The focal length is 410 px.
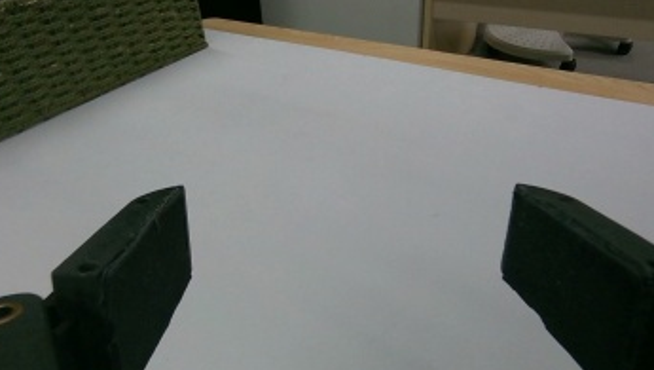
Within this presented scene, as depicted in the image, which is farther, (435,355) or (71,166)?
(71,166)

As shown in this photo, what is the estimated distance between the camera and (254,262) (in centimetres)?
25.5

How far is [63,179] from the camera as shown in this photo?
0.340 m

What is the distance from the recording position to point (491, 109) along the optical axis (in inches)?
14.90

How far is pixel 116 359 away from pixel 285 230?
0.678 feet

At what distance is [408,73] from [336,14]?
4.317 ft

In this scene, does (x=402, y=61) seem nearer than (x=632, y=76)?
Yes

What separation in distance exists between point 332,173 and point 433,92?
16.2cm

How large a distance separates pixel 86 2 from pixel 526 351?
50.1 centimetres

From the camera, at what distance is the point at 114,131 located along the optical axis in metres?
0.399

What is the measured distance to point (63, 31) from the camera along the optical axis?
0.416 m

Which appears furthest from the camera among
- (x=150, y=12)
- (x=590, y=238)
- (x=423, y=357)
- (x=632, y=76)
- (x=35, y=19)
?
(x=632, y=76)

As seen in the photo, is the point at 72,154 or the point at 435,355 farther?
the point at 72,154

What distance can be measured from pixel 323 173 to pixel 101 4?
332 millimetres

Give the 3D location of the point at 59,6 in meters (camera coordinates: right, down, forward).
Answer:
(-0.273, -0.182, 0.406)

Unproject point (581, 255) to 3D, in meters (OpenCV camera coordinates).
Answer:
(0.047, 0.013, 0.077)

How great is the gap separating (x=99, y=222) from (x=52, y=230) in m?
0.035

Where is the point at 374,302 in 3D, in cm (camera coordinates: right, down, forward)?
(2.6, 6.4, 22.6)

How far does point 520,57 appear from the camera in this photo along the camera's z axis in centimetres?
174.4

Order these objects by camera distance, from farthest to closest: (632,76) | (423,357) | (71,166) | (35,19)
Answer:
(632,76)
(35,19)
(71,166)
(423,357)

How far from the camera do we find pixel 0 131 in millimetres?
394

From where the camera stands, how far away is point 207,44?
1.872ft

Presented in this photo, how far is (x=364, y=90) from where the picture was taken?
0.429 metres
